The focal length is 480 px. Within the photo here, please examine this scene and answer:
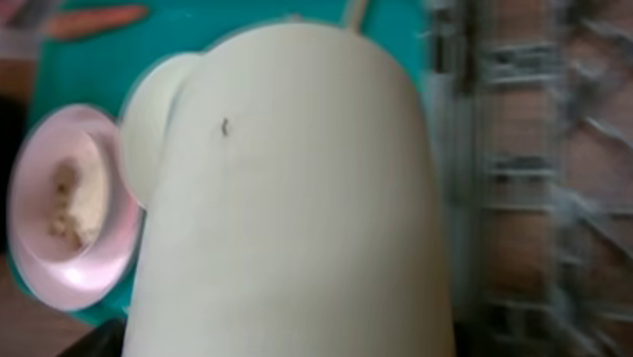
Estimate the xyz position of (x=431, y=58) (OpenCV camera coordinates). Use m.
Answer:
(0.050, -0.052, 0.211)

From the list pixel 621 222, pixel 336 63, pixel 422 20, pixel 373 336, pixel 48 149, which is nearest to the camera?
pixel 373 336

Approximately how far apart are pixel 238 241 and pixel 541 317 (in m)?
0.239

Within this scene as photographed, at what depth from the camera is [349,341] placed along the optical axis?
71 mm

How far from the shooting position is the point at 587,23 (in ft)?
0.862

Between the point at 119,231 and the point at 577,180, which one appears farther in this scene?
the point at 119,231

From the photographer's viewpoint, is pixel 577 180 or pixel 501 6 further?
pixel 501 6

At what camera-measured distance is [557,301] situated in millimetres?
264

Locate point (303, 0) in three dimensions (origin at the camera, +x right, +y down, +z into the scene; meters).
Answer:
(-0.010, -0.133, 0.357)

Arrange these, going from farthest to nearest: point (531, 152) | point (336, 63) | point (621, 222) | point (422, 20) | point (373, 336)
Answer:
point (422, 20) > point (531, 152) > point (621, 222) > point (336, 63) > point (373, 336)

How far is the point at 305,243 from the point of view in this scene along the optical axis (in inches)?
3.02

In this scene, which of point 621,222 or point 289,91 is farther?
point 621,222

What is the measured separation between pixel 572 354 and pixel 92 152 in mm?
391

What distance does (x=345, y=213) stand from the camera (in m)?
0.080

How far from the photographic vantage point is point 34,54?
50.5 centimetres

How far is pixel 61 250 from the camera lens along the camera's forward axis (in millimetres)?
414

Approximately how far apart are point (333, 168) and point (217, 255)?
0.96 inches

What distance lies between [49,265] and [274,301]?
0.459m

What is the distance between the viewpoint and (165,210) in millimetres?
90

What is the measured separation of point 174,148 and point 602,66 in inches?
9.90

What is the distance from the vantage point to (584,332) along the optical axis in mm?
258

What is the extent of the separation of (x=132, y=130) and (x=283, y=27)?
29.0cm

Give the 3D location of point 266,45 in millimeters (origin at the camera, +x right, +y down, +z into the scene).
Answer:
(-11, -28, 100)
